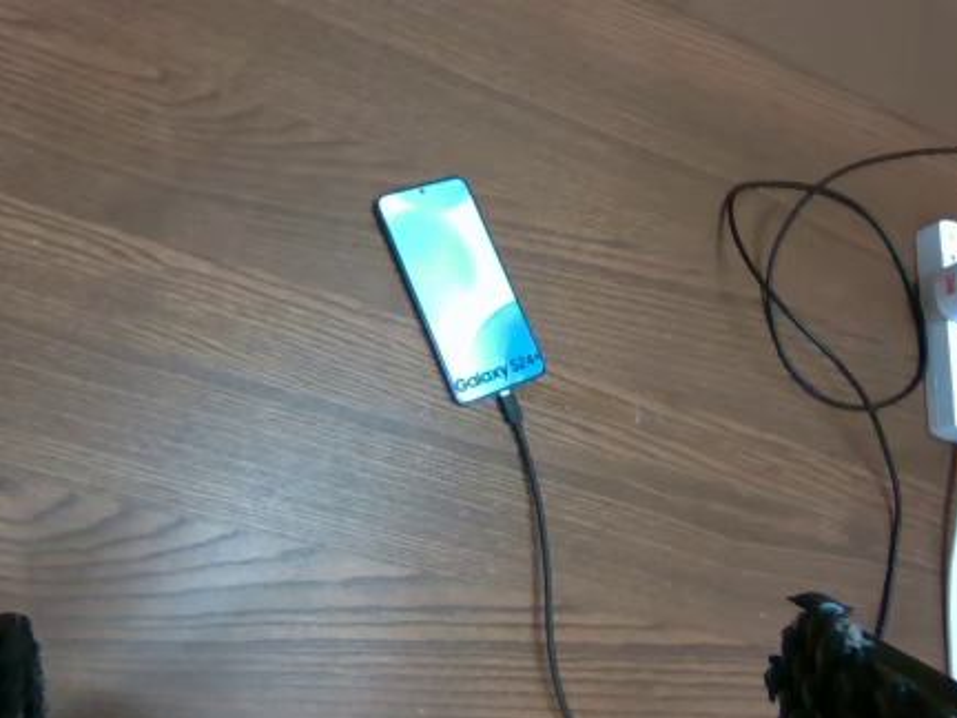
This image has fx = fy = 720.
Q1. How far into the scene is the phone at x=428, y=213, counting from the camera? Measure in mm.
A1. 506

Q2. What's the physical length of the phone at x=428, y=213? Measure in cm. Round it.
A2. 15

